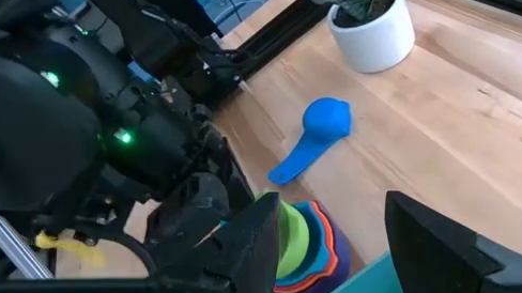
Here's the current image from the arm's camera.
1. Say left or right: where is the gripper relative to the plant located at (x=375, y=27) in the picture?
left
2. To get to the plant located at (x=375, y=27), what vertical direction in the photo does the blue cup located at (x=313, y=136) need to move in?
up
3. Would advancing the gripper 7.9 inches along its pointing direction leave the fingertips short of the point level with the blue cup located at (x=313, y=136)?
yes
